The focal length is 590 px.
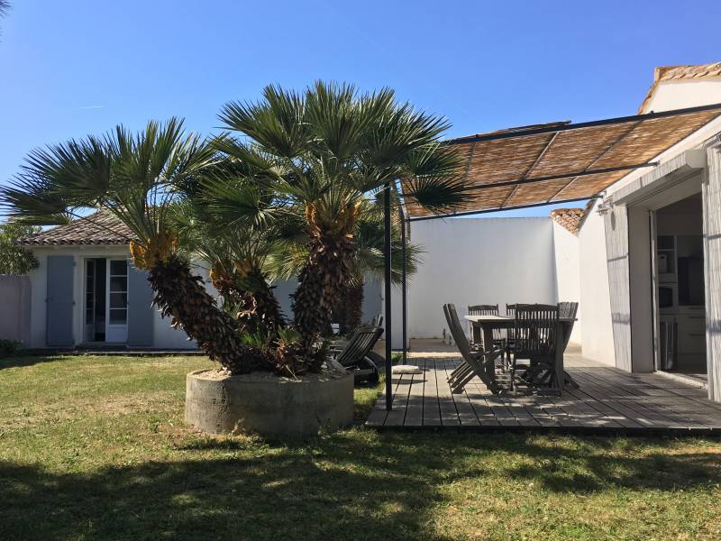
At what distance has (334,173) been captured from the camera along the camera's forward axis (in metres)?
5.45

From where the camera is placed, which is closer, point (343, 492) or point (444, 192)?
point (343, 492)

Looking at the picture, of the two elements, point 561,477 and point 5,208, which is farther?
point 5,208

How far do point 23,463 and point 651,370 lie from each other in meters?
8.05

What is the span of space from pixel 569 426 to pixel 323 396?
218 cm

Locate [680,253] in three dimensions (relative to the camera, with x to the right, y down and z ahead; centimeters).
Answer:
(563, -29, 1037)

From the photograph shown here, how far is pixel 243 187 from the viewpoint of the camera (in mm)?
5656

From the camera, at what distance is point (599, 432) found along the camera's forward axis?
505 centimetres

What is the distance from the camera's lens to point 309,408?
5.29 m

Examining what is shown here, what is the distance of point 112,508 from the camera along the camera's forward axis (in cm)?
350

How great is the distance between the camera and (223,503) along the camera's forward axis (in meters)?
3.55

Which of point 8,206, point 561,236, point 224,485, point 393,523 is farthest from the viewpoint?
point 561,236

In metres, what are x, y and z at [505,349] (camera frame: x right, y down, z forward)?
(1.69, 0.92, 6.89)

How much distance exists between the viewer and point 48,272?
13.6 m

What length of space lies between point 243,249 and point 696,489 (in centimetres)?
457

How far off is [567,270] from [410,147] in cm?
1166

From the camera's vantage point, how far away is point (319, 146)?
5539 millimetres

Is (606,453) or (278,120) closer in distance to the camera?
(606,453)

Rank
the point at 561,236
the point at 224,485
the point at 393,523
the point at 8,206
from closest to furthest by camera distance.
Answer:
the point at 393,523 → the point at 224,485 → the point at 8,206 → the point at 561,236

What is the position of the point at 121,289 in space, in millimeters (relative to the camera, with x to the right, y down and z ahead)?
(-5664, 459, 13953)

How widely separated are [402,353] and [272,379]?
6873 mm

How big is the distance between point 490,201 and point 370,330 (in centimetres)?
400

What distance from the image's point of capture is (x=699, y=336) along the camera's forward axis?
10.0m
